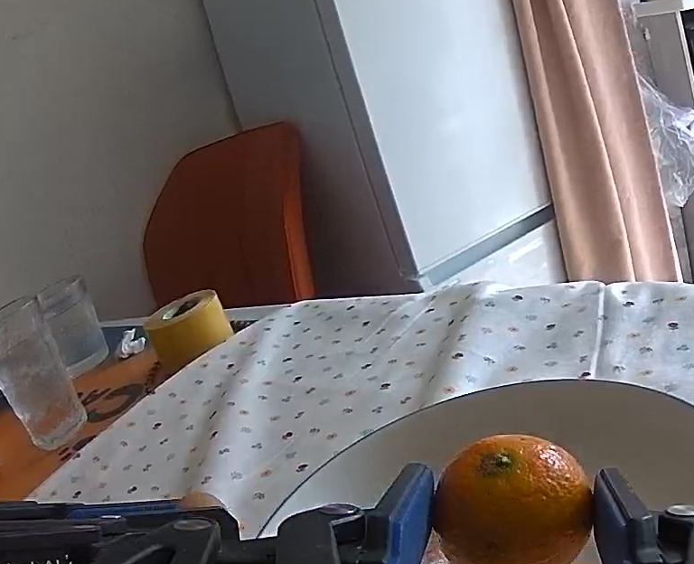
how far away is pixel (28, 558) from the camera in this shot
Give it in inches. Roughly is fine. 6 inches
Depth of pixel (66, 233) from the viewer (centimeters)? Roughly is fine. 133 centimeters
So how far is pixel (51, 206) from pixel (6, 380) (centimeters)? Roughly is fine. 86 centimeters
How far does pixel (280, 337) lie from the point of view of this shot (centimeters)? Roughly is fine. 60 centimeters
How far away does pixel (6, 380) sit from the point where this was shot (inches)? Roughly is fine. 21 inches
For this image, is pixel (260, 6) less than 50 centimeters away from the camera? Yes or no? No
